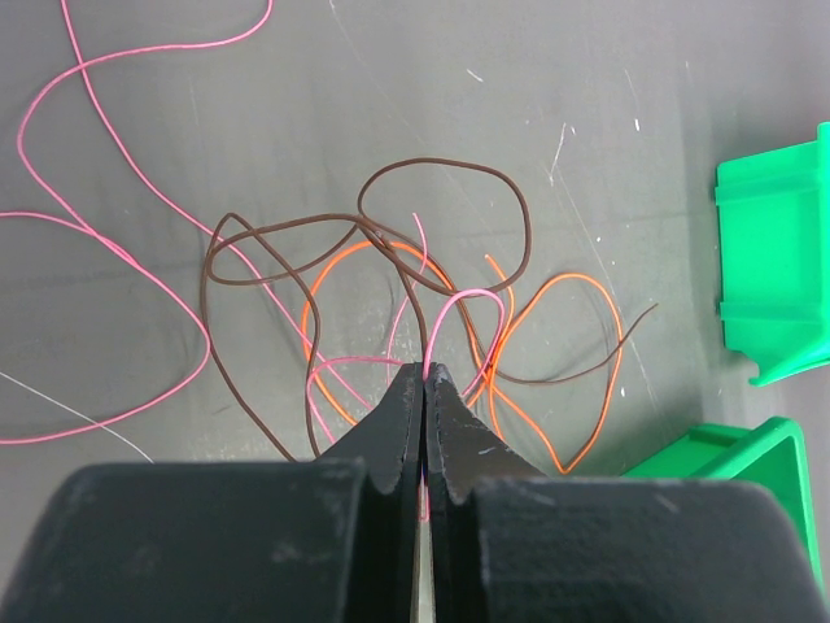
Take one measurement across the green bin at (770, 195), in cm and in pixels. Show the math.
True span ≈ 16.5 cm
Opposite edges: (772, 151), (772, 380)
Span in the image = 380 - 151 = 229 px
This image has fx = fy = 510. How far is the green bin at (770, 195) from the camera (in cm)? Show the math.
Depth = focal length × true span / span in the image = 510 × 16.5 / 229 = 36.7 cm
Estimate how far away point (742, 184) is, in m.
0.371
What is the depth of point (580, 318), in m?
0.330
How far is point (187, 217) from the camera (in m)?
0.220
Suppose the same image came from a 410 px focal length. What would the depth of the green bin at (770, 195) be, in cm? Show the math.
Depth = focal length × true span / span in the image = 410 × 16.5 / 229 = 29.5 cm
